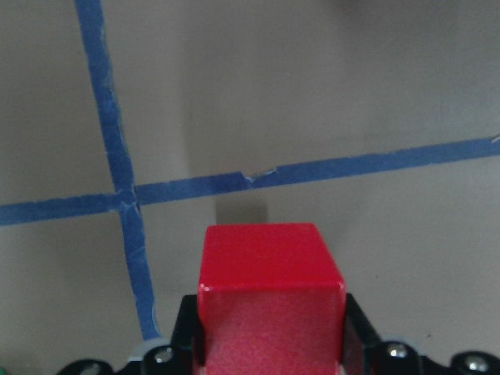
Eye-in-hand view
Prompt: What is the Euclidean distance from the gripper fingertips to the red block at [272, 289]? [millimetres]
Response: 39 millimetres

